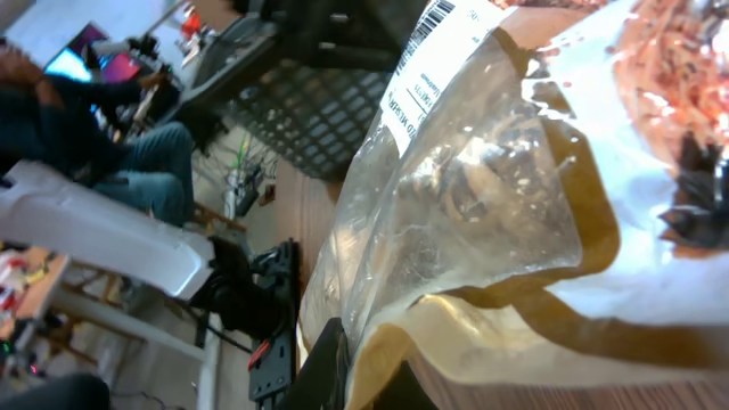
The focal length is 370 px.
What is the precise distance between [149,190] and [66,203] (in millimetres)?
1507

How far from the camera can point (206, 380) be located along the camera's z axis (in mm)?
1819

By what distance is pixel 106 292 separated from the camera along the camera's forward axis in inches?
97.27

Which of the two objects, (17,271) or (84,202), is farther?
(17,271)

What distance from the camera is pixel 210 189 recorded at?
11.251 feet

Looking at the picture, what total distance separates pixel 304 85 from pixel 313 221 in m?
0.236

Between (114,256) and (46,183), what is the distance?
0.313 ft

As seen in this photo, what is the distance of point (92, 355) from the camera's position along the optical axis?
8.291 feet

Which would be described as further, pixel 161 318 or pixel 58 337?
pixel 161 318

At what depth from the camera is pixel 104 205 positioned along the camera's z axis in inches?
15.24

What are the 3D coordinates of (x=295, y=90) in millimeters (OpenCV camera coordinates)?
(-94, -162, 531)

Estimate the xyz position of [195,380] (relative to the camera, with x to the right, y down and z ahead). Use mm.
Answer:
(-842, 903, 1863)

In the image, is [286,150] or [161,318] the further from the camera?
[161,318]

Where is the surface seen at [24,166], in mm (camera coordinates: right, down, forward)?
(-316, -34, 343)

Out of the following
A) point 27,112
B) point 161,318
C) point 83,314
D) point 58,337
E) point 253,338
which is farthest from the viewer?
point 161,318

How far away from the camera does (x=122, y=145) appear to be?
77.25 inches

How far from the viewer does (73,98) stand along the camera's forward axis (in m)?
1.715

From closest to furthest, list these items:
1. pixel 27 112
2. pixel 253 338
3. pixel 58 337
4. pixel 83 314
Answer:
pixel 253 338 < pixel 27 112 < pixel 83 314 < pixel 58 337

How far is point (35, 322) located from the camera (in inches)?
49.21

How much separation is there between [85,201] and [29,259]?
1780mm

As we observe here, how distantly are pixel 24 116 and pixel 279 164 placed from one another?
52.60 inches

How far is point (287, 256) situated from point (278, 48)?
1.030 feet

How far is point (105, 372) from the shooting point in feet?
7.653
